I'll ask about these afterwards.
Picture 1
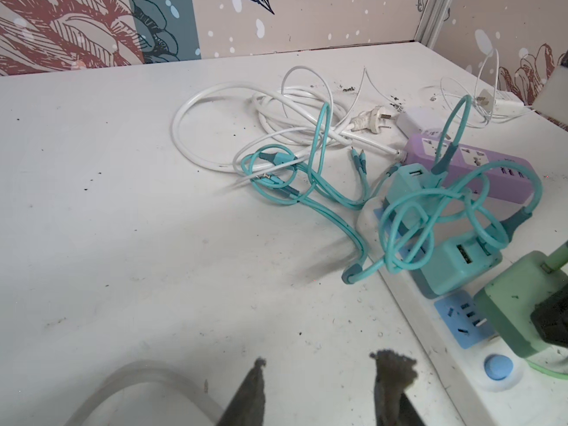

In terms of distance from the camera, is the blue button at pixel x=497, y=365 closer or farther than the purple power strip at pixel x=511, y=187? closer
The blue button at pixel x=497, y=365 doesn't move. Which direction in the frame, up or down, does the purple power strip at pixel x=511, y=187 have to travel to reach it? down
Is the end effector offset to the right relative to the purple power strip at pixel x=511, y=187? No.
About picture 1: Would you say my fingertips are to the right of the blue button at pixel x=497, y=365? No.
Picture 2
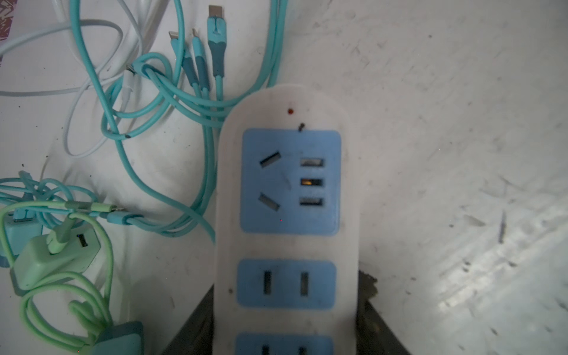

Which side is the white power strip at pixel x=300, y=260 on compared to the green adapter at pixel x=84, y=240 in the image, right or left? right
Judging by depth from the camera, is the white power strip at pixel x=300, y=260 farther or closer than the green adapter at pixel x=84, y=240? closer
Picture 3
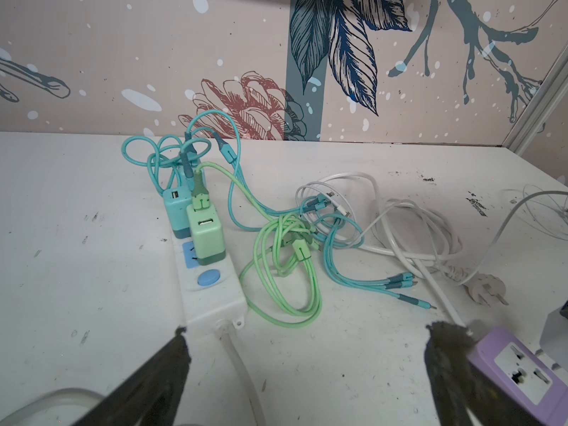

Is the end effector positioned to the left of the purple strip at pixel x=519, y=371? Yes.
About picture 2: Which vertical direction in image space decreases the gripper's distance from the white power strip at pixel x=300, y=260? up
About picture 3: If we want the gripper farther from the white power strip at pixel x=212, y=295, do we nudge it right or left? right
